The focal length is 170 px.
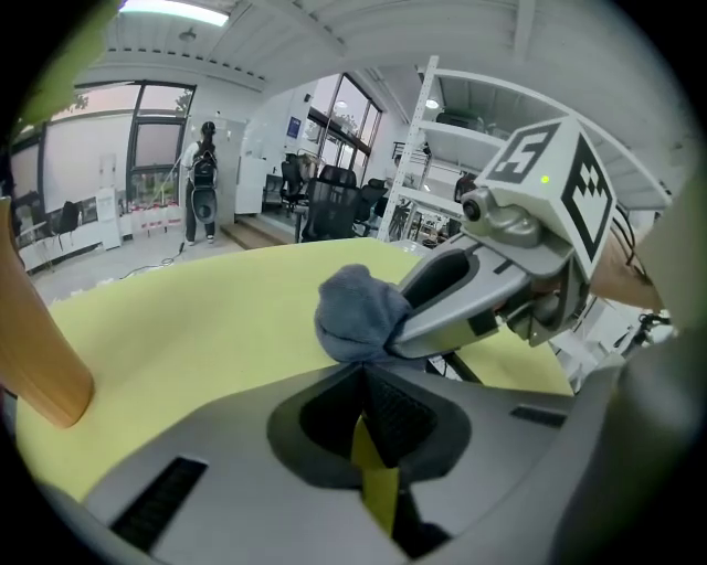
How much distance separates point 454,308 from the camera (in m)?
0.090

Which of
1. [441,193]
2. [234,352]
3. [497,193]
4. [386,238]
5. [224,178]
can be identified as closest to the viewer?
[497,193]

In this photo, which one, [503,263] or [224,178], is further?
[224,178]

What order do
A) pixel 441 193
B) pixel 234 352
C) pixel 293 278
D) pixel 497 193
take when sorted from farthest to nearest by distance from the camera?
pixel 441 193 > pixel 293 278 > pixel 234 352 > pixel 497 193

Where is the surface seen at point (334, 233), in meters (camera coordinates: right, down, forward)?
(-0.228, -0.485, 1.608)

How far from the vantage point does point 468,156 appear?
2.859 ft

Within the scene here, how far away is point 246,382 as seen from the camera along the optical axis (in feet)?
0.294

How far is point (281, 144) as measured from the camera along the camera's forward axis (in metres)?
2.767

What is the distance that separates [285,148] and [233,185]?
154.3cm

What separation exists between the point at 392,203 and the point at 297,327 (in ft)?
3.314

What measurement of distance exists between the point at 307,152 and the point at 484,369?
494.9 centimetres

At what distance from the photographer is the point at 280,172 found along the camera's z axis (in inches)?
121.25

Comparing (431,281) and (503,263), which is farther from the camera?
(431,281)

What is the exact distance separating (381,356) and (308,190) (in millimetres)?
1632

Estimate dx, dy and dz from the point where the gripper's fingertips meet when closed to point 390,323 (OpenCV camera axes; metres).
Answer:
(0.015, -0.025, 0.001)

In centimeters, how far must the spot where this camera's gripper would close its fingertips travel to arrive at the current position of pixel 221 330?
12.5

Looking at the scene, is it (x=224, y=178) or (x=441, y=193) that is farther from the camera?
(x=441, y=193)

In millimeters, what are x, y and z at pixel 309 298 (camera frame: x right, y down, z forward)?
(-57, 20, 198)

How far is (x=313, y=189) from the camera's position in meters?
1.371

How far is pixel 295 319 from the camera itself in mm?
160

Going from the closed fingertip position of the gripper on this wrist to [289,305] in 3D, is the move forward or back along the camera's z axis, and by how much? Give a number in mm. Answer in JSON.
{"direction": "forward", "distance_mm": 67}

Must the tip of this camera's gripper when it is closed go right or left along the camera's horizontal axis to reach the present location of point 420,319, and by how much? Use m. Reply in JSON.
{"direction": "right", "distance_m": 0.033}

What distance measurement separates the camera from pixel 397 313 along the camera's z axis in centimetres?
11.2

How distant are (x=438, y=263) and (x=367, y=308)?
7.6 centimetres

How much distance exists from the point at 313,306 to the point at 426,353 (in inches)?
5.10

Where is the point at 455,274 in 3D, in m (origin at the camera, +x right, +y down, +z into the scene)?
(0.084, -0.007, 0.131)

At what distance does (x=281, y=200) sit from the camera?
3391 millimetres
